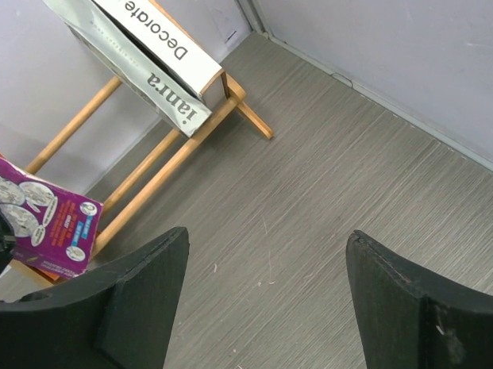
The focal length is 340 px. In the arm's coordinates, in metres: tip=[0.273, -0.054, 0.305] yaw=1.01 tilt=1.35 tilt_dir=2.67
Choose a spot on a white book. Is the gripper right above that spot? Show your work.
White book: pixel (195, 69)
Spot straight below the gripper: (364, 314)
Error right in the image ~ -0.124 m
Error up in the image ~ 0.241 m
Image right, in the arm's axes = (cos(yaw), sin(yaw)) = (cos(1.01), sin(1.01)) = (0.532, 0.847)
Image up, in the arm's axes = (-sin(yaw), cos(yaw)) = (-0.847, 0.532)
Move = error right * image right + error up * image up = -0.124 * (0.532, 0.847) + 0.241 * (-0.847, 0.532) = (-0.270, 0.023) m
Goal = tip + move = (0.273, -0.054) + (-0.270, 0.023) = (0.003, -0.031) m
Length of the move = sqrt((-0.270)**2 + 0.023**2) = 0.271 m
Lined up (within 0.02 m)? 0.271 >= 0.02, so no
